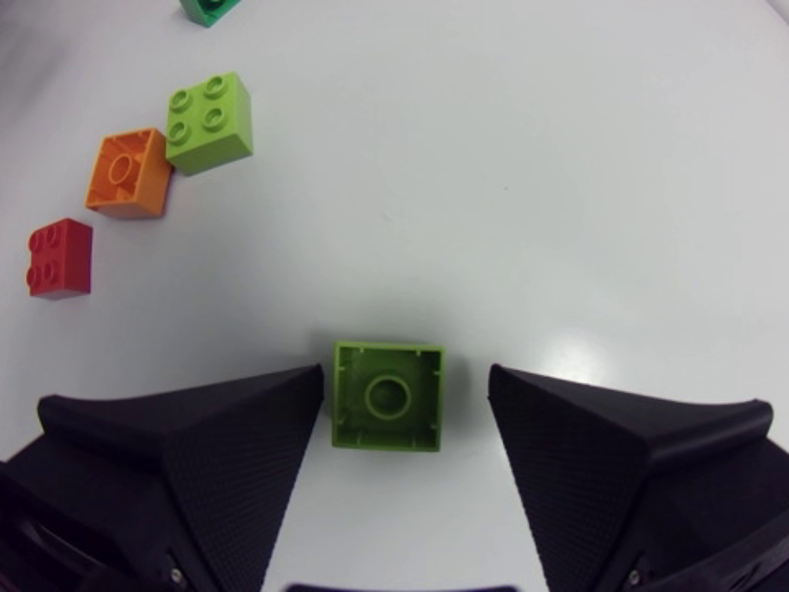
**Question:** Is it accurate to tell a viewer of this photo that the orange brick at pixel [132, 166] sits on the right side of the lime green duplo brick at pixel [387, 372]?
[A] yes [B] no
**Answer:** [B] no

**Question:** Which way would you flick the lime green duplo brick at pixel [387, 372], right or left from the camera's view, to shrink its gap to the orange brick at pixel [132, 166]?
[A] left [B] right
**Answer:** [A] left

